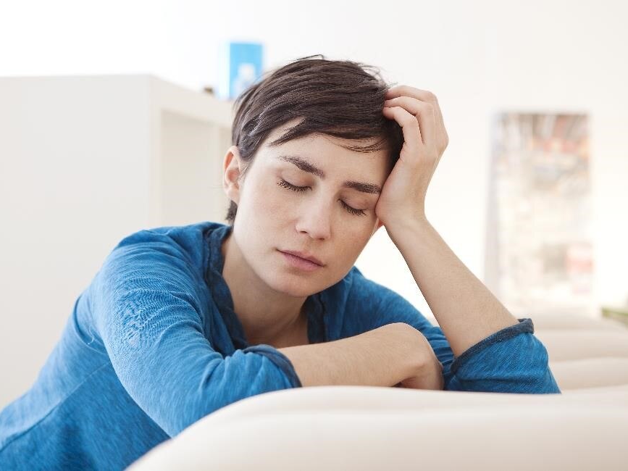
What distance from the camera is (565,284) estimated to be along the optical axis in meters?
4.40

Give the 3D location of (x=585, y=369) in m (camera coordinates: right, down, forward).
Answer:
(0.54, 0.27, 1.41)

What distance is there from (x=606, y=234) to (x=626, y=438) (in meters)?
4.27

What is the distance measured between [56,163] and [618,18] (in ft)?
12.4

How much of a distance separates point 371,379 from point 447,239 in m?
3.75

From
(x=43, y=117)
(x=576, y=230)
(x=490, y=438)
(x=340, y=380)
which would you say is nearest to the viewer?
(x=490, y=438)

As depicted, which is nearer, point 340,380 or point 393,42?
point 340,380

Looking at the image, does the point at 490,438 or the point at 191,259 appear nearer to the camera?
the point at 490,438

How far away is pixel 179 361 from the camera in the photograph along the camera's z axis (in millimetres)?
789

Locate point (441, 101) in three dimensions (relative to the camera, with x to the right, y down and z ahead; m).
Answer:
(0.80, -0.84, 4.49)

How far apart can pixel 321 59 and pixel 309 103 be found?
15 cm

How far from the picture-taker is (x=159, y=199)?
6.36 ft

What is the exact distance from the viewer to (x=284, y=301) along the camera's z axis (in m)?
1.24

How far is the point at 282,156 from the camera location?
1083 millimetres

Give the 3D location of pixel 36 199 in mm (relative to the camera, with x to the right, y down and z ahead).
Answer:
(-756, -98, 1942)

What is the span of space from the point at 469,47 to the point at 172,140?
111 inches

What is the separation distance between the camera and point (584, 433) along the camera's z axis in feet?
1.67

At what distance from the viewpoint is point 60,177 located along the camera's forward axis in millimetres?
1930

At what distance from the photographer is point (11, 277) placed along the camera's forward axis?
1.96 metres

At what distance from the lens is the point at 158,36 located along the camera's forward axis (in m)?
4.50

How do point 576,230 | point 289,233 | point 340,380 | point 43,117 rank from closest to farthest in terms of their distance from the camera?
point 340,380, point 289,233, point 43,117, point 576,230

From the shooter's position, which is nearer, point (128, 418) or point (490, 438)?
point (490, 438)

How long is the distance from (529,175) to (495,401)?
13.5ft
